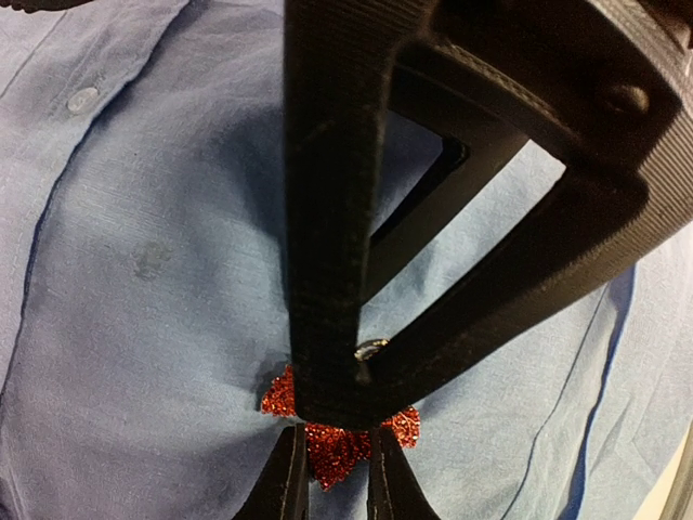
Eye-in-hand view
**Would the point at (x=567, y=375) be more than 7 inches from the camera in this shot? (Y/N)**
N.

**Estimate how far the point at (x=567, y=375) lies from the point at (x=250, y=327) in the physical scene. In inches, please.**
About 4.1 inches, straight-line.

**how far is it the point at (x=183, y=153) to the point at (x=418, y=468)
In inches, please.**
~4.5 inches

